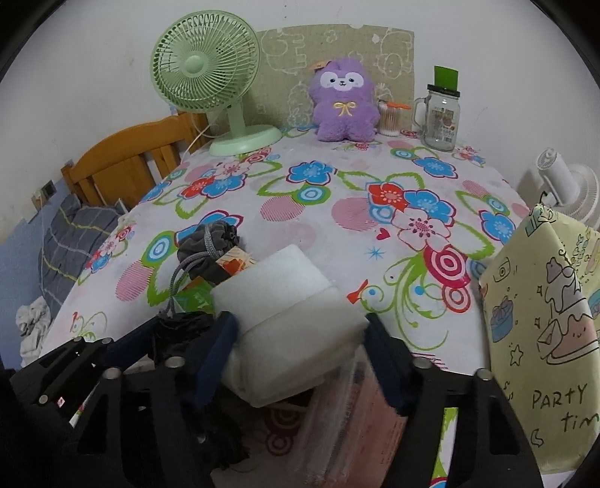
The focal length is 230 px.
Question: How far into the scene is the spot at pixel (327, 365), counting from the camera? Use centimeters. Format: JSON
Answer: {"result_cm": 11}

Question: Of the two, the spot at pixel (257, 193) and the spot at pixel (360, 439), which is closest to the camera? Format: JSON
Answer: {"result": "spot at pixel (360, 439)"}

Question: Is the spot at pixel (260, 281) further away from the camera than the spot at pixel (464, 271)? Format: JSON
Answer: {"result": false}

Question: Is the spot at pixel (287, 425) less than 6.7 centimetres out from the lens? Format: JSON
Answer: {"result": false}

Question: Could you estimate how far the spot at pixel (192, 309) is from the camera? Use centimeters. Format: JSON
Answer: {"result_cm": 16}

